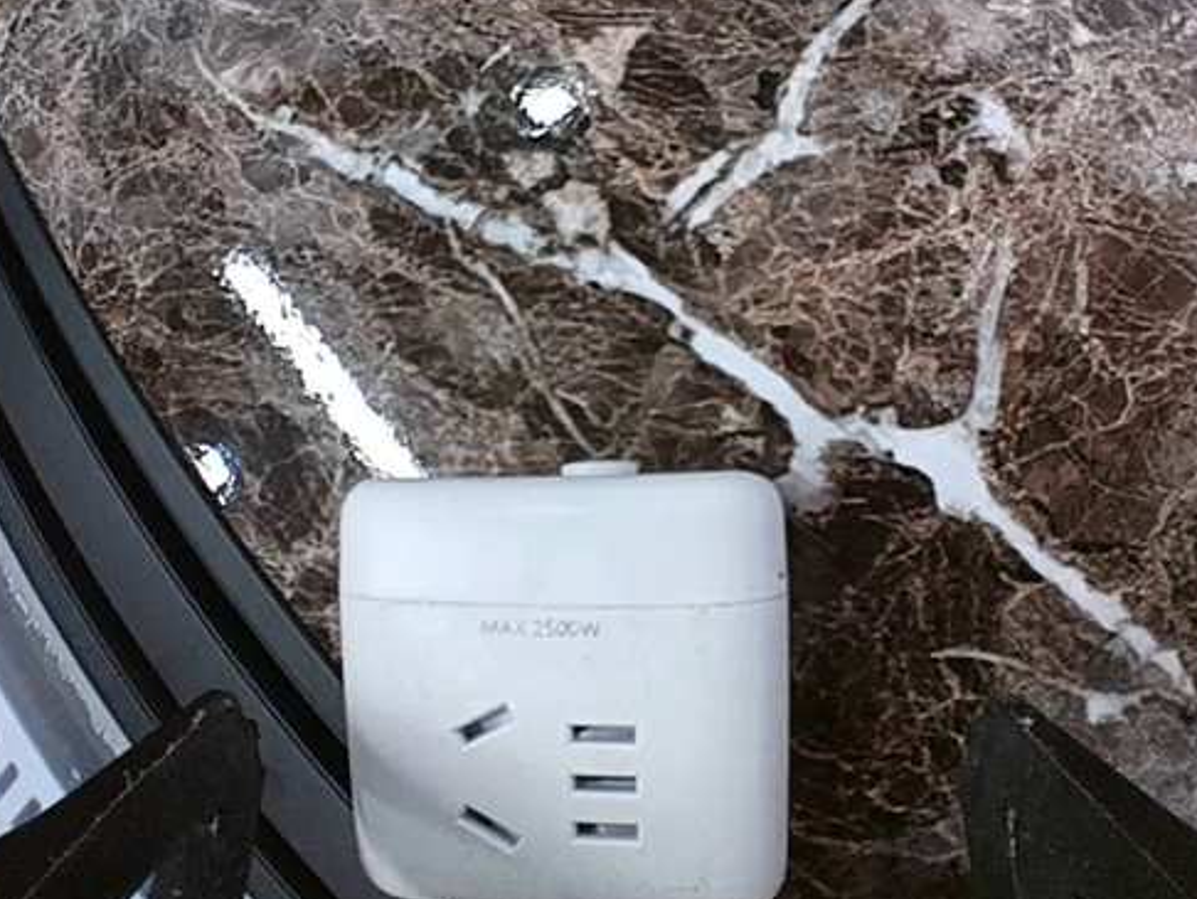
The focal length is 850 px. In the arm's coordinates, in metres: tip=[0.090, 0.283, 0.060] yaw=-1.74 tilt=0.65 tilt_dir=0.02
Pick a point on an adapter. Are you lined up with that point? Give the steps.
Adapter: at (567, 644)
Going straight down, the gripper lands at: (614, 757)
Offset right in the image ≈ -0.005 m
Offset up in the image ≈ 0.015 m
Image right, in the arm's axes = (cos(yaw), sin(yaw)) = (cos(-1.74), sin(-1.74)) = (-0.168, -0.986)
Image up, in the arm's axes = (-sin(yaw), cos(yaw)) = (0.986, -0.168)
Move = offset right * image right + offset up * image up = -0.005 * (-0.168, -0.986) + 0.015 * (0.986, -0.168) = (0.016, 0.002) m
Goal = tip + move = (0.090, 0.283) + (0.016, 0.002) = (0.106, 0.285) m
Distance to move = sqrt(0.016^2 + 0.002^2) = 0.016 m
Lined up (within 0.02 m)? 0.016 < 0.02, so yes
